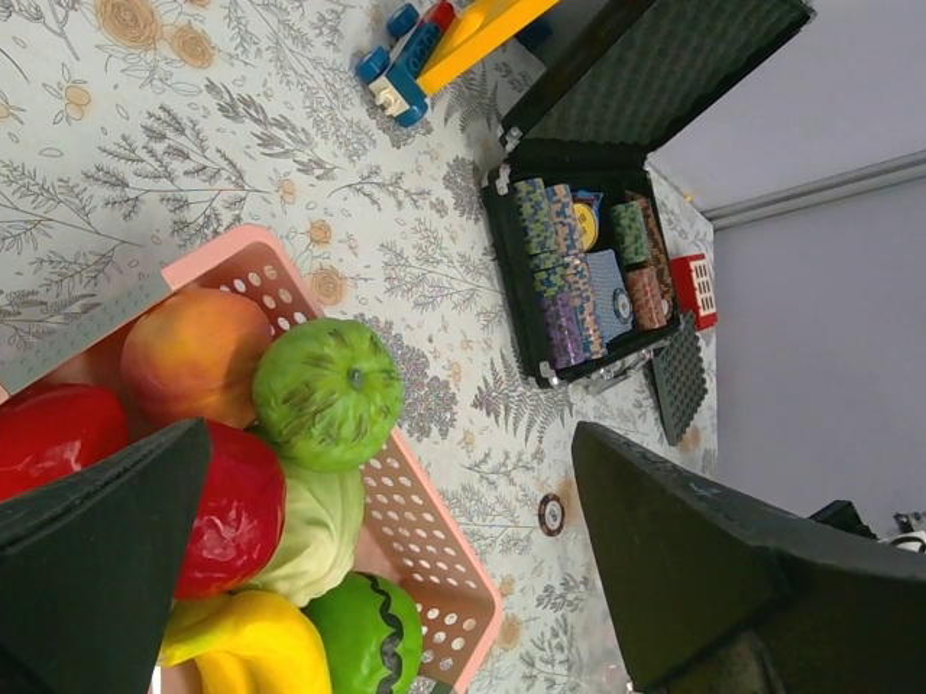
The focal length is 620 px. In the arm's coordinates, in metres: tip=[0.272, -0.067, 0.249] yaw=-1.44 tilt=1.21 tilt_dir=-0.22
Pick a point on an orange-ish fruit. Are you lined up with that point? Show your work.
Orange-ish fruit: pixel (200, 339)
Spot straight below the gripper: (84, 456)
Offset right in the picture ≈ 0.024 m
Offset up in the picture ≈ 0.053 m
Picture right, in the arm's axes = (cos(yaw), sin(yaw)) = (cos(-1.44), sin(-1.44)) = (0.130, -0.991)
Picture up, in the arm's axes = (-sin(yaw), cos(yaw)) = (0.991, 0.130)
Move = offset right × picture right + offset up × picture up = 0.024 × (0.130, -0.991) + 0.053 × (0.991, 0.130) = (0.056, -0.017) m
New position = tip + move = (0.272, -0.067) + (0.056, -0.017) = (0.328, -0.084) m
Length of the move = √(0.056² + (-0.017)²) = 0.059 m
Lined up (within 0.02 m)? 0.059 ≥ 0.02, so no
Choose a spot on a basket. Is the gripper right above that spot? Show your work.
Basket: pixel (413, 550)
Spot straight below the gripper: (84, 456)
Offset right in the picture ≈ 0.202 m
Offset up in the picture ≈ -0.058 m
Picture right, in the arm's axes = (cos(yaw), sin(yaw)) = (cos(-1.44), sin(-1.44)) = (0.130, -0.991)
Picture up, in the arm's axes = (-sin(yaw), cos(yaw)) = (0.991, 0.130)
Move = offset right × picture right + offset up × picture up = 0.202 × (0.130, -0.991) + (-0.058) × (0.991, 0.130) = (-0.031, -0.208) m
New position = tip + move = (0.272, -0.067) + (-0.031, -0.208) = (0.241, -0.275) m
Length of the move = √((-0.031)² + (-0.208)²) = 0.210 m
Lined up (within 0.02 m)? 0.210 ≥ 0.02, so no
